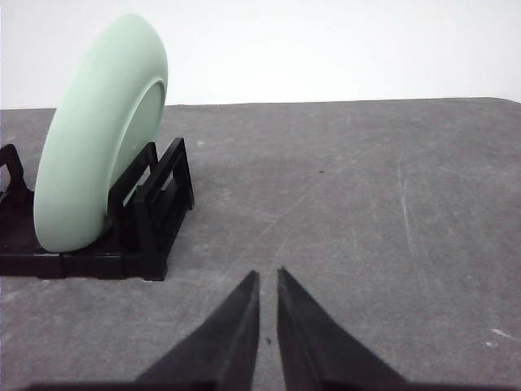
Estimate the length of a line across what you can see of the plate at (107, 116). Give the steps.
Real span ≈ 17.4 cm
Edges: (41, 245), (155, 31)
Span in the image = √((155 - 41)² + (245 - 31)²) = 242 px
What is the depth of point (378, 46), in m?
0.651
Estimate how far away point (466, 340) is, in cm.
24.6
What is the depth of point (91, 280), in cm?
30.5
